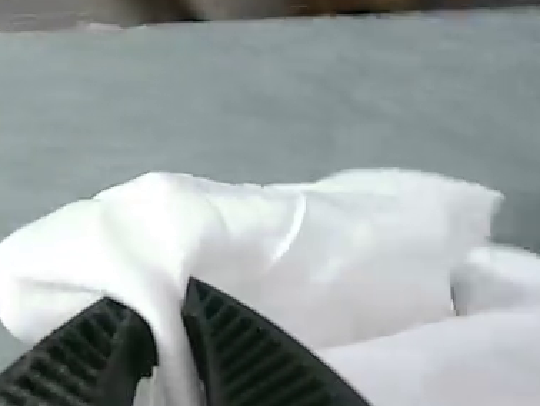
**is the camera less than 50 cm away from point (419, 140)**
Yes.

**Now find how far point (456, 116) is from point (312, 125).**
7.8 cm.

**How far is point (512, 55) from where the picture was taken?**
37.0 cm.

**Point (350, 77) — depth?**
38.6 cm.

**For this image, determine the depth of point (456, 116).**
36.5 cm.

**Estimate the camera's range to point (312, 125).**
37.8 cm.

